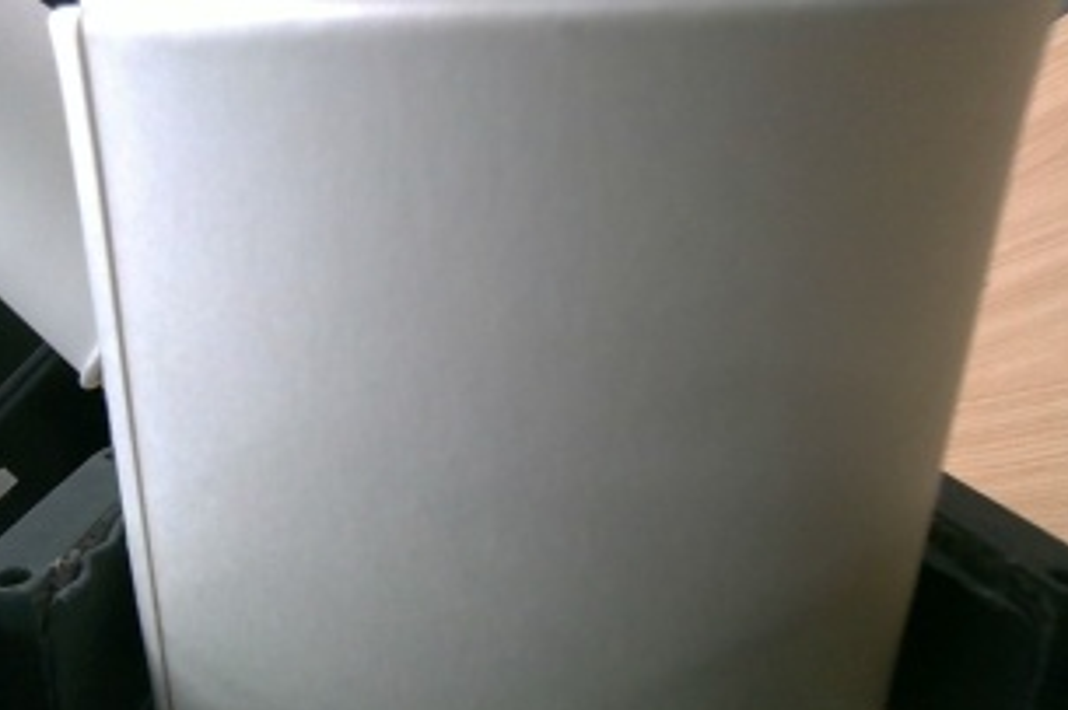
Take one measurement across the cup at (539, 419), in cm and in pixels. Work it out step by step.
Physical span ≈ 6.6 cm
Edges: (113, 419), (950, 419)
Span in pixels = 950 − 113 = 837 px
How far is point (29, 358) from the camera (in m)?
1.301
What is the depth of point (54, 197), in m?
0.198
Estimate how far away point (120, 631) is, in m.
0.074
